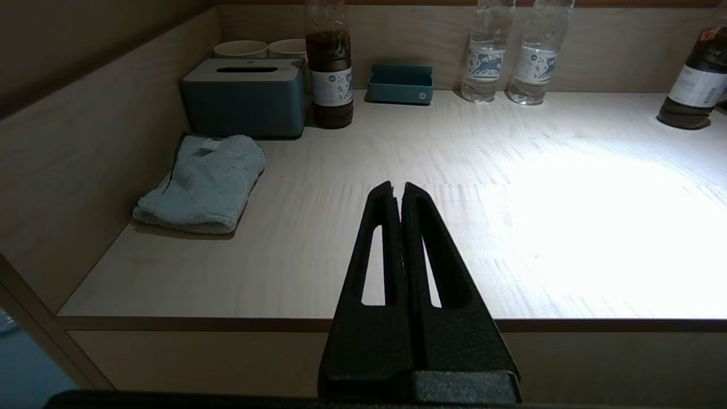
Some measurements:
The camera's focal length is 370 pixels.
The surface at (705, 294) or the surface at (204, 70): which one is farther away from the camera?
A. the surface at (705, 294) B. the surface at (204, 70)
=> B.
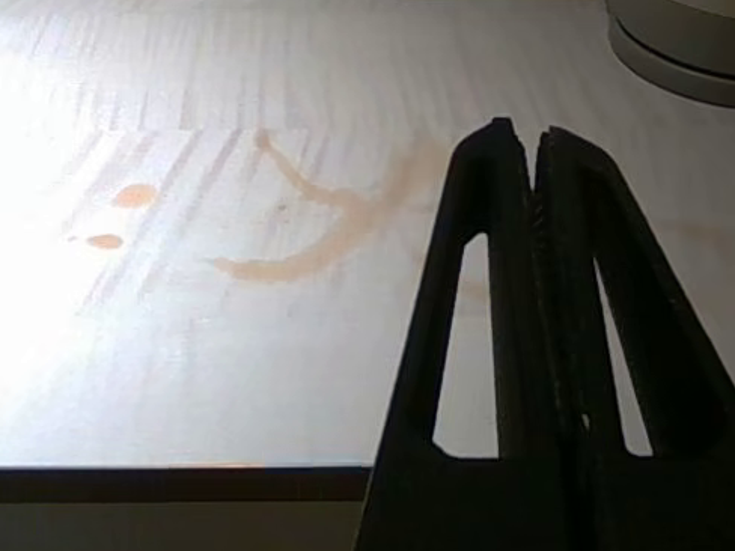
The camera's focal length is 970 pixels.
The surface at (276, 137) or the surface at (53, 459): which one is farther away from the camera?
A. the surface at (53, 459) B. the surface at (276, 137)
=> B.
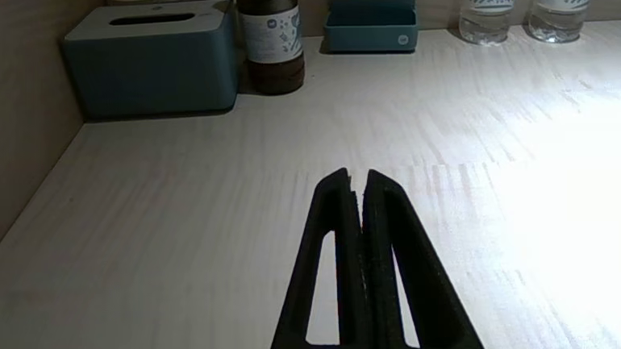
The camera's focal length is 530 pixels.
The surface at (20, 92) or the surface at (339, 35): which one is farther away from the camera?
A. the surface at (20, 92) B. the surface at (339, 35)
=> B.
